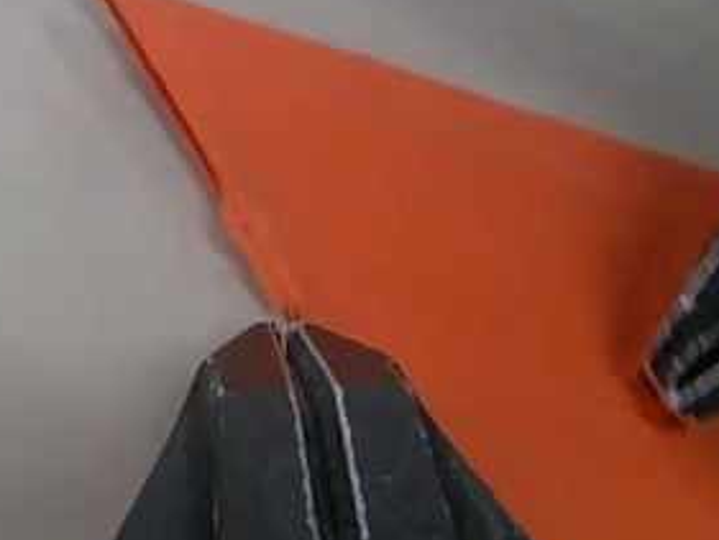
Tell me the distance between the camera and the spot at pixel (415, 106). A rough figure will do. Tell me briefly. Roughly 12 cm from the viewpoint.
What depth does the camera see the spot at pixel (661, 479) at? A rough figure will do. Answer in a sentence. It's roughly 10 cm from the lens.
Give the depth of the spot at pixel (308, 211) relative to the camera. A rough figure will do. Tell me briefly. 11 cm.
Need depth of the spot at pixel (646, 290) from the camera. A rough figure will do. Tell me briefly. Somewhere near 11 cm.
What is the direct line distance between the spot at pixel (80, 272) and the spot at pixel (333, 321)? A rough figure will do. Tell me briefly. About 3 cm.
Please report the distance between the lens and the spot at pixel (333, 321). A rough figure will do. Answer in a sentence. The camera is 11 cm from the spot at pixel (333, 321).
